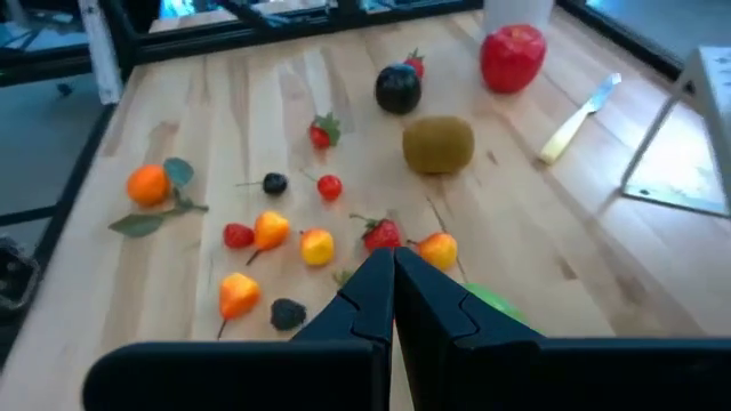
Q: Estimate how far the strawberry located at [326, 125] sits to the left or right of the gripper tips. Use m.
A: Left by 0.052 m
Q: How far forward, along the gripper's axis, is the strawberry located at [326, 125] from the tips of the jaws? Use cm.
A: 31.8 cm
